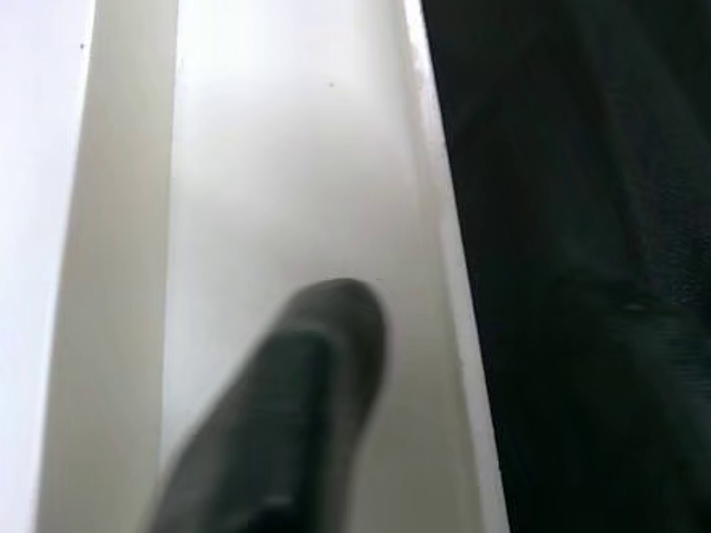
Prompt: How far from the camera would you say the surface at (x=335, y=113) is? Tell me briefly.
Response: Relative to the camera, the surface at (x=335, y=113) sits at a depth of 15.0 centimetres.

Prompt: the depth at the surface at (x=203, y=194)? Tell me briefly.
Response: In camera coordinates, the surface at (x=203, y=194) has a depth of 15.2 centimetres.

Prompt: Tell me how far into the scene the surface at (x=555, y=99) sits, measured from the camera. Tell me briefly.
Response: The distance from the camera to the surface at (x=555, y=99) is 13.3 centimetres.

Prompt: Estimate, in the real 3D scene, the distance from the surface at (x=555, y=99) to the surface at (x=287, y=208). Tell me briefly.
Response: Going straight from the surface at (x=555, y=99) to the surface at (x=287, y=208) covers 6.2 centimetres.

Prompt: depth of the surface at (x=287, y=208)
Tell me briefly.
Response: The estimated depth of the surface at (x=287, y=208) from the camera is 14.5 centimetres.

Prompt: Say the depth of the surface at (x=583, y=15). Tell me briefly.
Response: Along the camera's viewing axis, the surface at (x=583, y=15) is 14.3 centimetres out.

